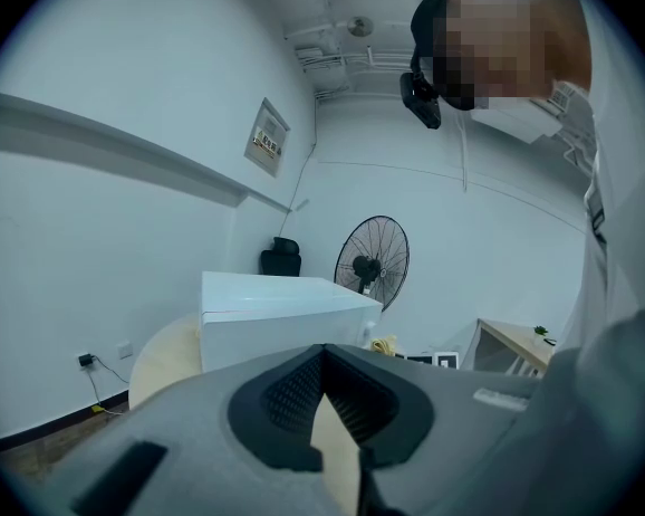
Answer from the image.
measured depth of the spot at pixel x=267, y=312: 0.272 m.
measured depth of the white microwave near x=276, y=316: 0.264 m.
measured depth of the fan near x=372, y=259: 1.202 m.
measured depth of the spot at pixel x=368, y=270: 1.202 m.
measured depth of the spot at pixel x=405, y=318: 1.580 m.
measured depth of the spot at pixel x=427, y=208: 1.509 m.
